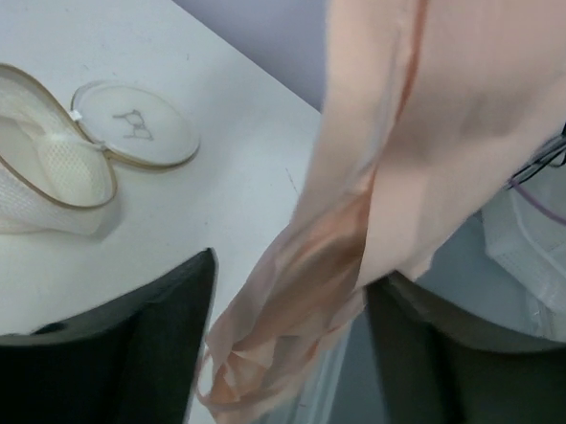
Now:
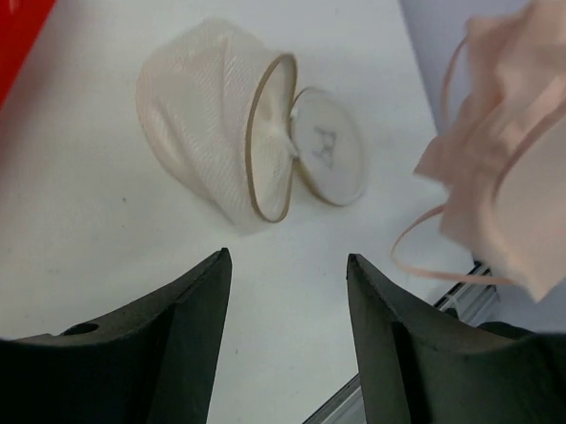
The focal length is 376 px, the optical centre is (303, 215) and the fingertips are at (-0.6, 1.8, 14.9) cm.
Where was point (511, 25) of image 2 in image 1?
out of view
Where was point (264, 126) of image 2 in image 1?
[44, 140]
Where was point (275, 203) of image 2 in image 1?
[100, 193]
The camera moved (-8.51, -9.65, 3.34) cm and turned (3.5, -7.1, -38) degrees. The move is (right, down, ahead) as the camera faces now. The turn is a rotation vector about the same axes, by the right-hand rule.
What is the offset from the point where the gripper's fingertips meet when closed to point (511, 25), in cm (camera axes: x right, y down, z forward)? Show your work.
Same point in image 1: out of view, so can't triangulate
Depth: about 14.7 cm
Right of the camera: about 8.3 cm
Down from the camera: about -7.5 cm
Offset = (right, down, depth) - fingertips = (8.3, -7.5, 14.7) - (-0.6, 1.8, 14.9) = (8.9, -9.3, -0.2) cm
Between the fingers? no
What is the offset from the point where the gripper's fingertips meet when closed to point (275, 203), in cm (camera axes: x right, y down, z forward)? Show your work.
Same point in image 1: (100, 193)
Lens distortion: small
Without the rotation = (100, 193) rotated by (-3.5, 7.1, 38) degrees = (200, 116)
Parallax in y = 116 - 203 = -87 px
Pixels from centre = 116 - 215 = -99 px
Depth = (focal length * move down - pixels from centre * move ahead) / parallax = (376 * (-9.65) - (-99) * 3.34) / (-87) = (-3628.4 - (-330.66)) / (-87) = -3297.74 / (-87) = 37.9 cm
Right of the camera = (x - centre x) * depth / focal length = (275 - 303) * 37.9 / 376 = -2.8 cm
Down from the camera = (y - centre y) * depth / focal length = (203 - 215) * 37.9 / 376 = -1.2 cm
Offset = (right, down, depth) - fingertips = (-2.8, -1.2, 37.9) - (-0.6, 1.8, 14.9) = (-2.2, -3.0, 23.0) cm
Between the fingers? no
